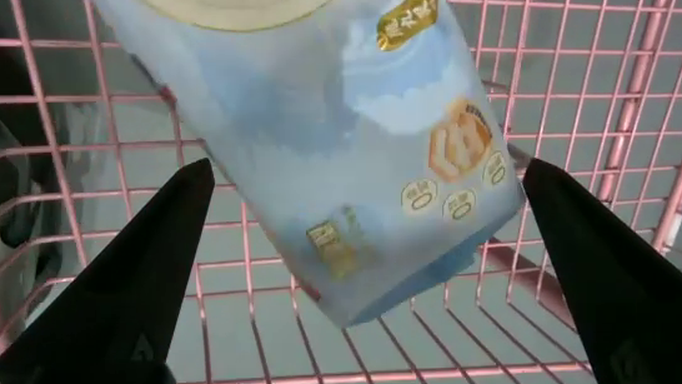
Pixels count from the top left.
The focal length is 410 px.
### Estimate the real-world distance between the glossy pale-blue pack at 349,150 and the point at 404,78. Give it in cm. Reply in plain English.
The distance separating the glossy pale-blue pack at 349,150 and the point at 404,78 is roughly 2 centimeters.

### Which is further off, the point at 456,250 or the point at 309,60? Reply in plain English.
Between the point at 456,250 and the point at 309,60, the more distant from the lens is the point at 456,250.

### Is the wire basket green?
No, the wire basket is pink.

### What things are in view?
A shiny light-blue package, a pink wire basket and two black gripper fingers are in view.

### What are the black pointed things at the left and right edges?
They are the fingers of the gripper.

